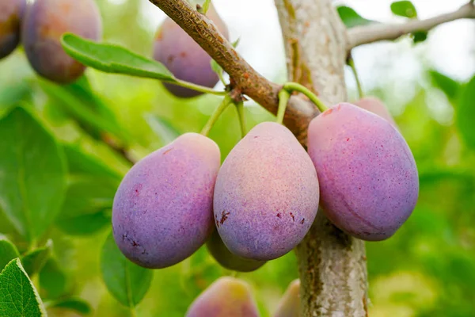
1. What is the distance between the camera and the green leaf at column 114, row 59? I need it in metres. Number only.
0.344
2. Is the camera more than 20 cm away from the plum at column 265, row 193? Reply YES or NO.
YES
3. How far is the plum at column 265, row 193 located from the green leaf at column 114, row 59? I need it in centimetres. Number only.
10.3
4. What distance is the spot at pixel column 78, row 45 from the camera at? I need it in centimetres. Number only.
34.4
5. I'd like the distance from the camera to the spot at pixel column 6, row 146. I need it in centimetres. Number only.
39.4
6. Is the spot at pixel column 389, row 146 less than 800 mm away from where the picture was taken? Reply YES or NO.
YES
